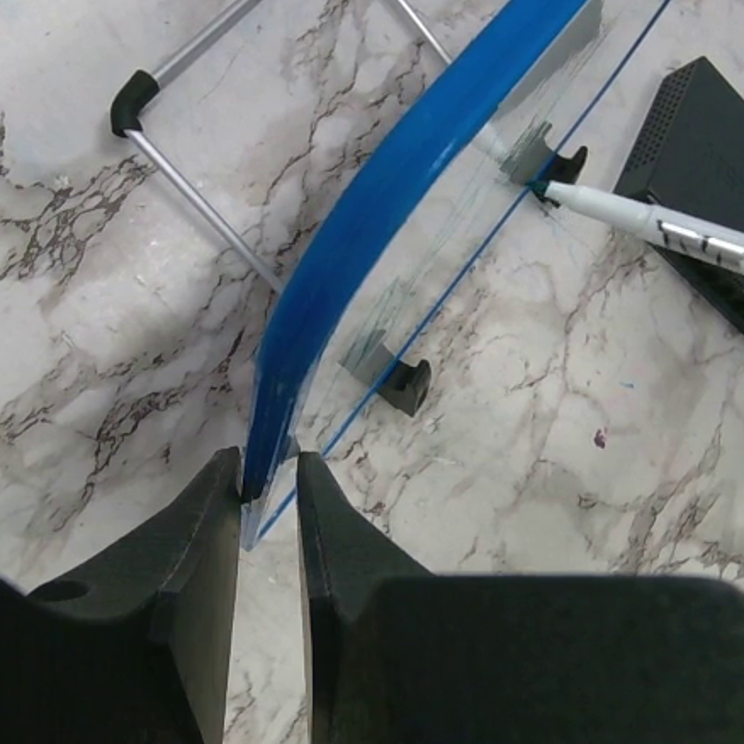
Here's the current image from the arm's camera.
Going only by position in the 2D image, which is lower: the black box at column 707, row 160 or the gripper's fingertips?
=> The gripper's fingertips.
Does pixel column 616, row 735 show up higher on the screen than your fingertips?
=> No.
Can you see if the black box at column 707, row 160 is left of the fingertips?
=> No.
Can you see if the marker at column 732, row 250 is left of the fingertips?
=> No.
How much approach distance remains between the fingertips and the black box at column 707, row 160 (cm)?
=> 23.9
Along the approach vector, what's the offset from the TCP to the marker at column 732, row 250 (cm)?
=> 6.4
